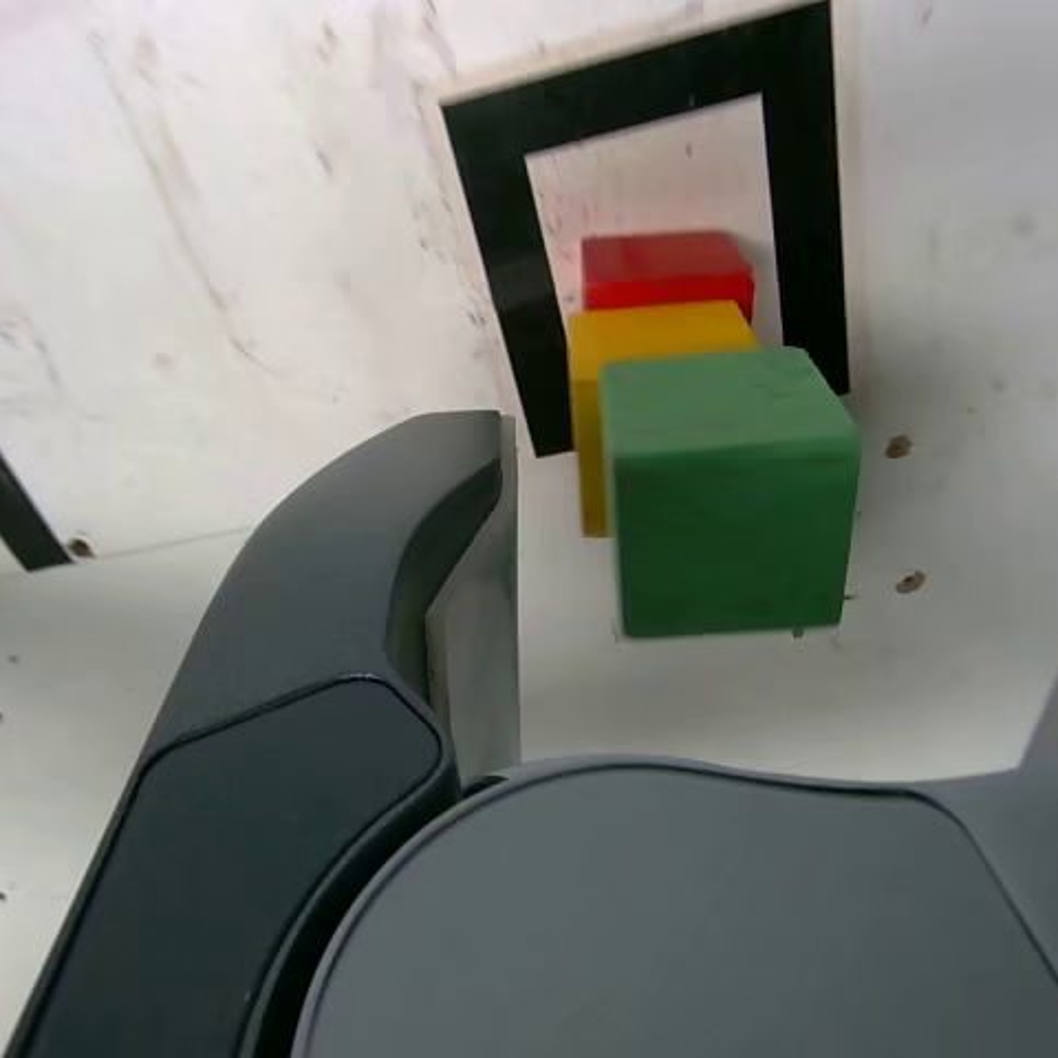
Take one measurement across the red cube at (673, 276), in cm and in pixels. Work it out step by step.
Physical span ≈ 3.8 cm
Opposite edges: (583, 276), (750, 276)
Span in the image = 750 − 583 = 167 px
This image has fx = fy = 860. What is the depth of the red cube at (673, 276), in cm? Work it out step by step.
Depth = focal length × physical span ÷ span in the image = 860 × 3.8 ÷ 167 = 19.6 cm
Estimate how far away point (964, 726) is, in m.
0.319
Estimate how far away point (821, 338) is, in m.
0.238
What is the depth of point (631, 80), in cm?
20.5
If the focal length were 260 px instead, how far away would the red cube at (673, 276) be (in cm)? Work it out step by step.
Depth = focal length × physical span ÷ span in the image = 260 × 3.8 ÷ 167 = 5.9 cm
